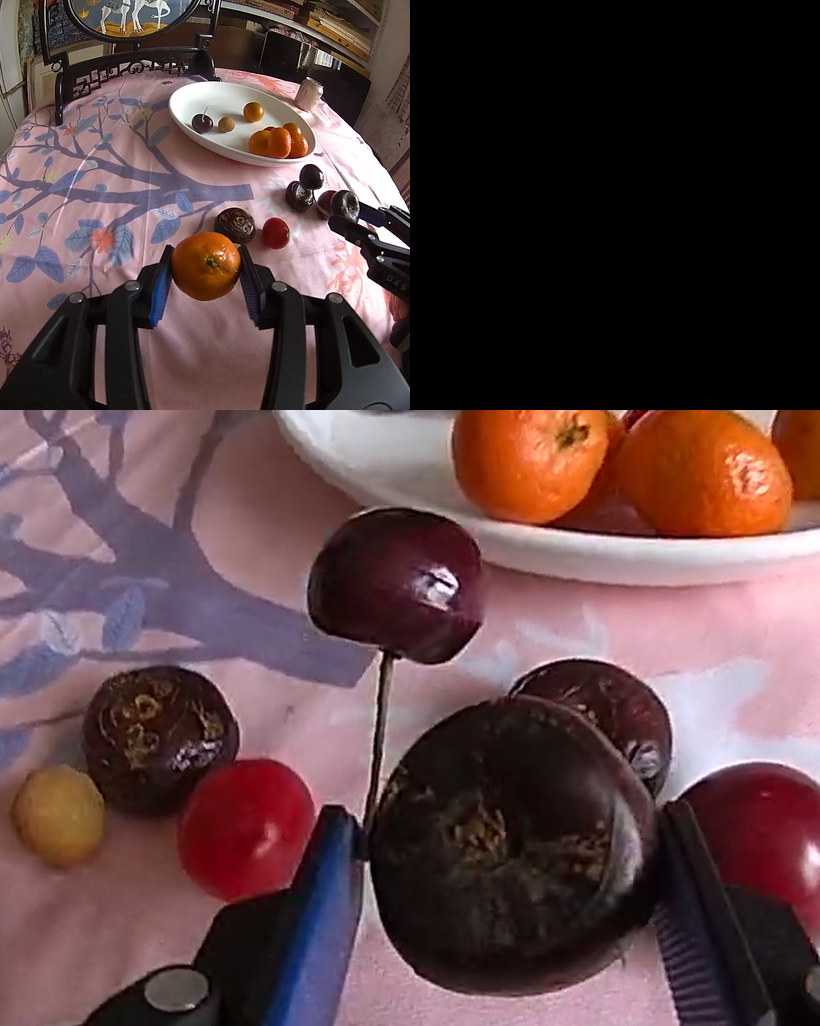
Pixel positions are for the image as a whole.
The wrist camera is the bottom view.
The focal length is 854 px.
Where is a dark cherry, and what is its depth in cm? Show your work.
Location: (397, 587)
Opposite edges: (319, 551), (484, 611)
Apparent span = √((484 - 319)² + (611 - 551)²) = 176 px
True span ≈ 3.0 cm
Distance = focal length · true span / apparent span = 854 · 3.0 / 176 = 14.6 cm
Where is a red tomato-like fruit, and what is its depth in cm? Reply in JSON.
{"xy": [249, 825], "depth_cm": 16.5}
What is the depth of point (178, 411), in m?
0.340
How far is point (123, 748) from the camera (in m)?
0.184
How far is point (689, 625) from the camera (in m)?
0.221
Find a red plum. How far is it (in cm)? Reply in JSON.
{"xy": [779, 842], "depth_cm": 14.0}
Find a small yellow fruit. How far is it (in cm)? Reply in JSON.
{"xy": [59, 815], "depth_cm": 17.4}
